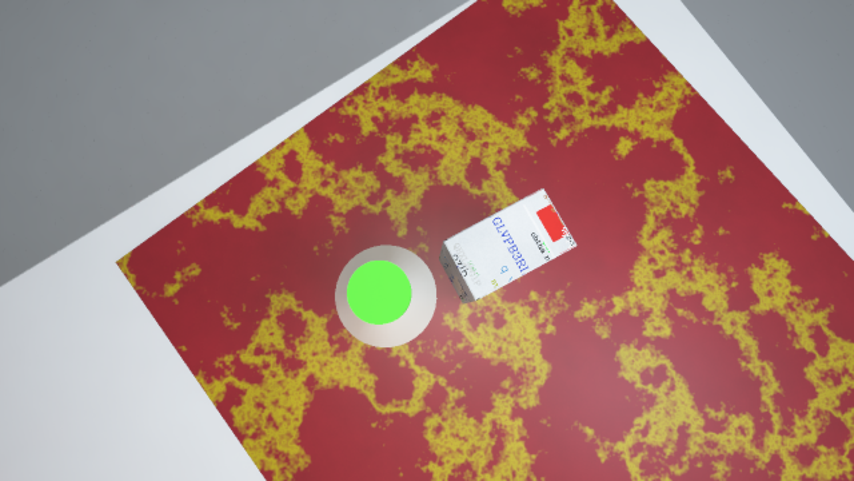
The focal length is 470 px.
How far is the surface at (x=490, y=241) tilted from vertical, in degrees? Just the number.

90

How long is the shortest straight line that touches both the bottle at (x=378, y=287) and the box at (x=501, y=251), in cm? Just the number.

1.4

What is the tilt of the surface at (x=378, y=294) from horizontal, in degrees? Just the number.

0

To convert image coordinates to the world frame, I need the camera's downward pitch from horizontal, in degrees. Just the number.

81

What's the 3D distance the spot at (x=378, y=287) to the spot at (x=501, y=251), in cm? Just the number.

8.0

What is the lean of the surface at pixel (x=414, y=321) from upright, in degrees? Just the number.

30

